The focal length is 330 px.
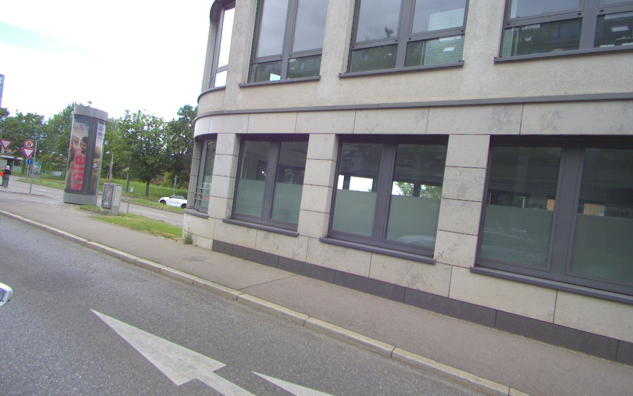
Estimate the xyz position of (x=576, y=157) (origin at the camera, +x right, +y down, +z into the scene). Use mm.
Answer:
(3630, -671, 4574)

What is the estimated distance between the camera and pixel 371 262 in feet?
19.0

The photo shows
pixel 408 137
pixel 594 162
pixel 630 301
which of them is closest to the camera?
pixel 630 301

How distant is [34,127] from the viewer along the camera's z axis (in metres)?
48.5

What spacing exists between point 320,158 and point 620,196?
6.51 meters

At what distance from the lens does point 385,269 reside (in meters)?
5.67

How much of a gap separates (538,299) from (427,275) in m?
1.50

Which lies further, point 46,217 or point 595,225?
point 46,217

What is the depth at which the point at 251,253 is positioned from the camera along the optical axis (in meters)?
7.24

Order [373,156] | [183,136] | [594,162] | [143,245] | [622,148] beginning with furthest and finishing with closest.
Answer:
[183,136]
[373,156]
[143,245]
[594,162]
[622,148]

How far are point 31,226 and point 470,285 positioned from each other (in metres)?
10.5

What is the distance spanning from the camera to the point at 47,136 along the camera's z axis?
53152 mm

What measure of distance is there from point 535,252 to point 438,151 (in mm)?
3226

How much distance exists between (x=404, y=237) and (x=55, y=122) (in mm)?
68455

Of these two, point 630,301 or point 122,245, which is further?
point 122,245

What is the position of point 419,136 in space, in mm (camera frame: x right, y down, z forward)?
(1760, -1177, 5662)

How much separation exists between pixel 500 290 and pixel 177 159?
4542 cm

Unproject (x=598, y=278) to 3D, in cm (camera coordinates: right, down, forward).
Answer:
(376, 93, 436)

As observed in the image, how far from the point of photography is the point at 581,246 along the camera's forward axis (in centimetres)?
451

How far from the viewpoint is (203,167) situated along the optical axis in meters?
8.78

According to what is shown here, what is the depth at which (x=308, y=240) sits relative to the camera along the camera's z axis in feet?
21.4

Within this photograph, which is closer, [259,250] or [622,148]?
[622,148]

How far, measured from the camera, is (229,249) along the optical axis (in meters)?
7.59
